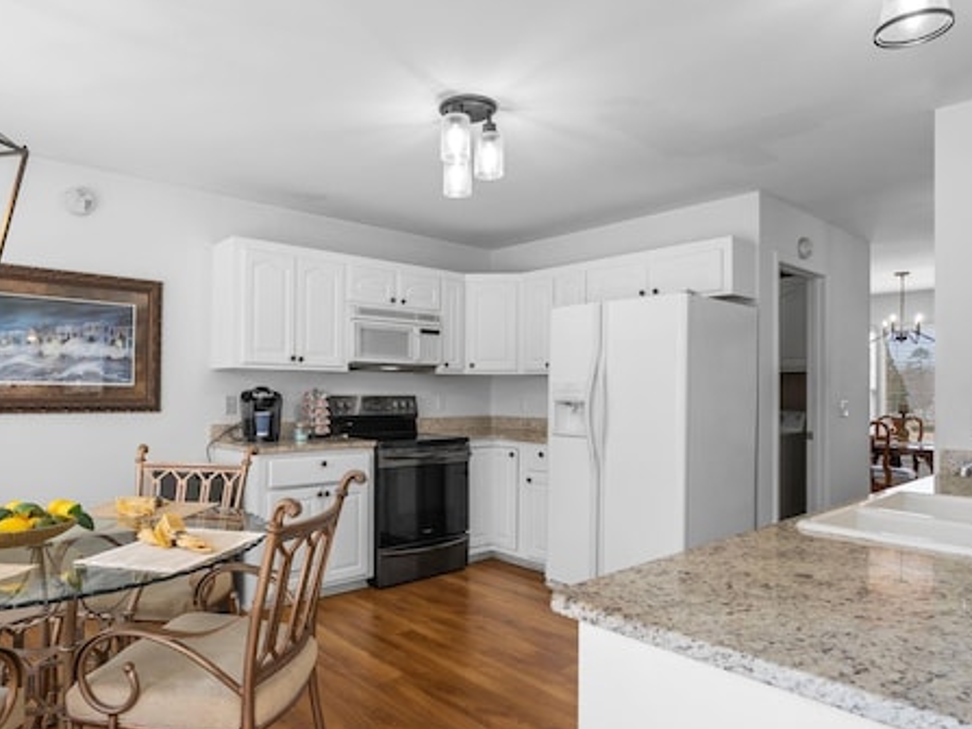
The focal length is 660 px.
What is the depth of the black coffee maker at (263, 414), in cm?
400.0
